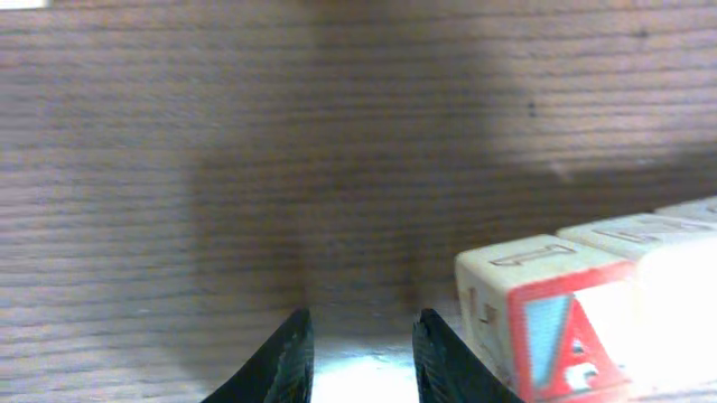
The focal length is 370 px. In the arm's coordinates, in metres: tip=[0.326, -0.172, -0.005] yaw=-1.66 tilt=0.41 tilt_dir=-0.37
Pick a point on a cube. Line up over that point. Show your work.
Cube: at (546, 289)
Where the gripper would land: (355, 324)
Gap right in the image ≈ 0.032 m
Gap up in the image ≈ 0.019 m
Image right, in the arm's axes = (cos(yaw), sin(yaw)) = (cos(-1.66), sin(-1.66)) = (-0.089, -0.996)
Image up, in the arm's axes = (-sin(yaw), cos(yaw)) = (0.996, -0.089)
Move = gap right · image right + gap up · image up = 0.032 · (-0.089, -0.996) + 0.019 · (0.996, -0.089) = (0.016, -0.034) m
New position = tip + move = (0.326, -0.172) + (0.016, -0.034) = (0.342, -0.206) m
Length of the move = √(0.016² + (-0.034)²) = 0.038 m
Lined up already (within 0.02 m)? 0.038 ≥ 0.02, so no
